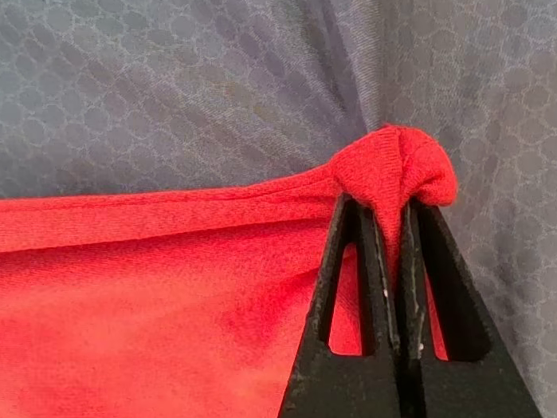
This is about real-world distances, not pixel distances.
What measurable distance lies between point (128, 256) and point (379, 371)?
0.285ft

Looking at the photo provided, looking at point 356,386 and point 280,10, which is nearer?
point 356,386

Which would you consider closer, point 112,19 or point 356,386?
point 356,386

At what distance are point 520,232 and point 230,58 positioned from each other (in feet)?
0.32

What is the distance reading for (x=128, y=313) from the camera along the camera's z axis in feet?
0.48

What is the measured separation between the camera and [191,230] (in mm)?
138

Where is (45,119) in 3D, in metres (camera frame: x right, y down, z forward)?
(-0.068, -0.026, 0.161)

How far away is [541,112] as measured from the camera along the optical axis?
138mm

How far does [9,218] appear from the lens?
145 millimetres

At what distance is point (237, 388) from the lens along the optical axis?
0.14 meters

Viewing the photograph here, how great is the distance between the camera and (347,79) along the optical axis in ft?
0.47

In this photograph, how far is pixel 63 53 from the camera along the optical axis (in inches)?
6.21

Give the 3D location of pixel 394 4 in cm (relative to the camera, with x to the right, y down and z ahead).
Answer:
(3.3, -5.7, 14.2)

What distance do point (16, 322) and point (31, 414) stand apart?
1.06 inches

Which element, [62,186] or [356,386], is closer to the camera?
[356,386]

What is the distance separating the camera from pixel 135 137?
157 millimetres

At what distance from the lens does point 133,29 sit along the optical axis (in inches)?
6.06

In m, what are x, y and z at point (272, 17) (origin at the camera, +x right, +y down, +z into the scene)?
(-0.002, -0.054, 0.147)

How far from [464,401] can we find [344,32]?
0.10 metres

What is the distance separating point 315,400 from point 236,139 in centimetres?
9.2
